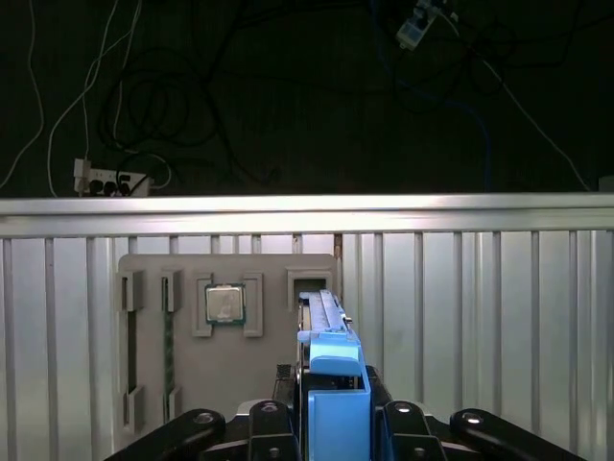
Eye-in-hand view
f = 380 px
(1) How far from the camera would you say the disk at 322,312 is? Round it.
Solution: 19 centimetres.
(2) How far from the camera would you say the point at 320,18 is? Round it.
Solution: 120 centimetres.
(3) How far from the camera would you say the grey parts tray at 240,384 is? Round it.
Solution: 36 centimetres.
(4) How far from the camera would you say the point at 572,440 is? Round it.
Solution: 39 centimetres.
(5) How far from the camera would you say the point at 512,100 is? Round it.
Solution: 123 centimetres.
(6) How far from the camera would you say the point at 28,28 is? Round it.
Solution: 118 centimetres.
